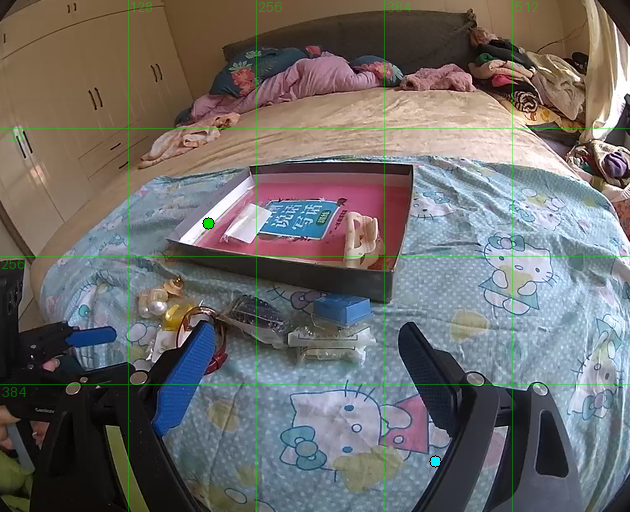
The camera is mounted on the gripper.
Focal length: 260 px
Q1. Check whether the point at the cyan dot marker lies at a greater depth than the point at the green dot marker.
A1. nope

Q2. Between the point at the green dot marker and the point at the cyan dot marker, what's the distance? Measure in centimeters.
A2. about 41.9 centimeters

